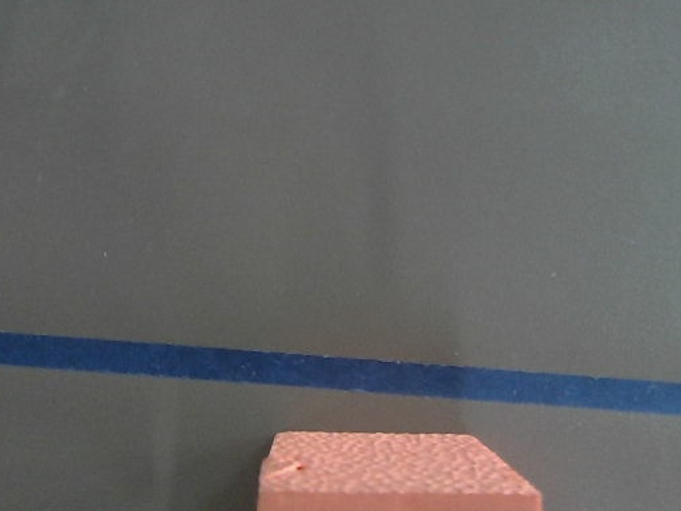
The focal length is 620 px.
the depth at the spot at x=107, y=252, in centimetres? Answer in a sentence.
Its depth is about 19.0 centimeters.
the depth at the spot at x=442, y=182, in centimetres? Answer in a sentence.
Its depth is about 19.5 centimeters.
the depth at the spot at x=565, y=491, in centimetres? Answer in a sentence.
Its depth is about 18.8 centimeters.
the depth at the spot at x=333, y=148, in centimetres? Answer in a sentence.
Its depth is about 19.5 centimeters.
